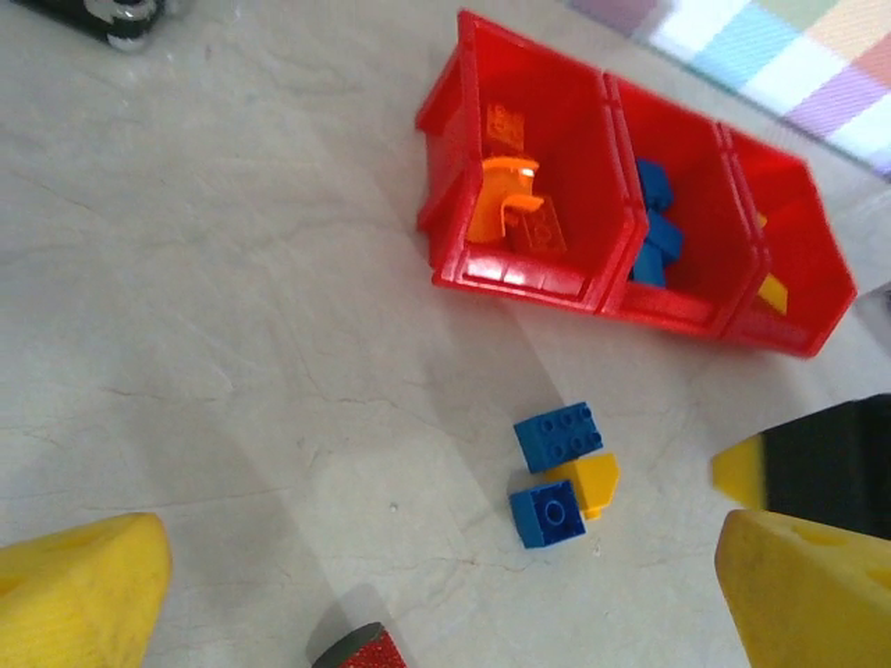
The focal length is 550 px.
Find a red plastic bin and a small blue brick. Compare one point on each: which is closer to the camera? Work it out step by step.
Red plastic bin: pixel (577, 138), depth ≈ 39.8 cm
Small blue brick: pixel (546, 511), depth ≈ 30.7 cm
Comparison: 30.7 < 39.8
Closer: small blue brick
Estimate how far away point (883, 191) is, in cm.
77.0
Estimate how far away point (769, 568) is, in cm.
8.0
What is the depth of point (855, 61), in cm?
65.7
